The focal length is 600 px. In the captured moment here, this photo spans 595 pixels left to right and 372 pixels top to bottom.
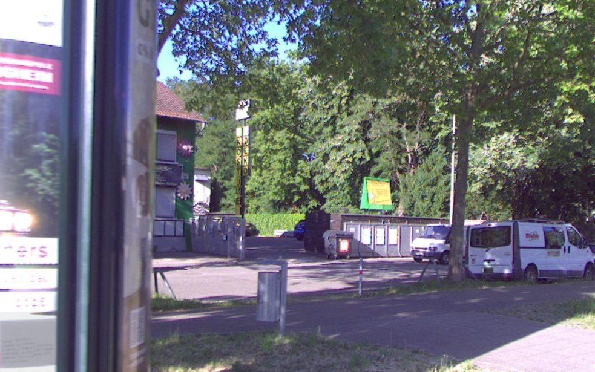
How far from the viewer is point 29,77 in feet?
9.45

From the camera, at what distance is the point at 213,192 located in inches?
2677

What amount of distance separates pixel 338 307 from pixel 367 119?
39695 millimetres

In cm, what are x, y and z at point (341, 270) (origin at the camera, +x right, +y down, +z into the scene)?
(169, 311, 2284)

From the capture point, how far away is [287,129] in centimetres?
5014

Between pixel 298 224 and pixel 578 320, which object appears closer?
pixel 578 320

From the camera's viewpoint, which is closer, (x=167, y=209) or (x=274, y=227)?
(x=167, y=209)

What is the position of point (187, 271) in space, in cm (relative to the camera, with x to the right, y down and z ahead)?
(-390, 294, 2112)

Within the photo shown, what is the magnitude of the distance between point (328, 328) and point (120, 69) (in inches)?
234

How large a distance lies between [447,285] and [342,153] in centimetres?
3071

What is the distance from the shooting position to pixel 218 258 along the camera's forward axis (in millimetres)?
27042

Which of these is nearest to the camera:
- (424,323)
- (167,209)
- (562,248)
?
(424,323)

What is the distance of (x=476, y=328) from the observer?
8540 mm

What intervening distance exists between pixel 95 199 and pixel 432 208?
39.5m

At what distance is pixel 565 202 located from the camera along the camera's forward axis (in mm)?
47482

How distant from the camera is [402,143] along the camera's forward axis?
4320 centimetres

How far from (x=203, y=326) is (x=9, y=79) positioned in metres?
5.97

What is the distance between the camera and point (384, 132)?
41.2m

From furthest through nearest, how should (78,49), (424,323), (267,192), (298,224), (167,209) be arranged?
(267,192) → (298,224) → (167,209) → (424,323) → (78,49)

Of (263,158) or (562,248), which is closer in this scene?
(562,248)

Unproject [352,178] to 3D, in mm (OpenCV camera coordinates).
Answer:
(4452, -551, 48564)

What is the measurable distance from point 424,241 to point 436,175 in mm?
12039

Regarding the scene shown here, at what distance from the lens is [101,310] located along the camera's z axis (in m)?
9.57
